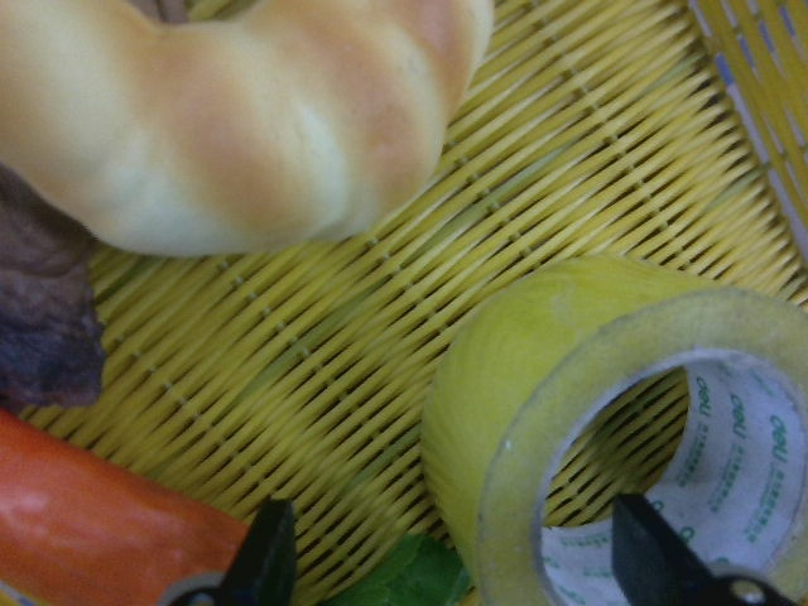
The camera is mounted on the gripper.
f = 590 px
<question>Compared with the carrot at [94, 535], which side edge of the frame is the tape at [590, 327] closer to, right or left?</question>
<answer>right</answer>
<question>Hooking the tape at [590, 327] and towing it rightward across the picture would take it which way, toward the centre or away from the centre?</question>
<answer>away from the centre</answer>
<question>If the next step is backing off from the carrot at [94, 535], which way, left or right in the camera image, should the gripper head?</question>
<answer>right</answer>
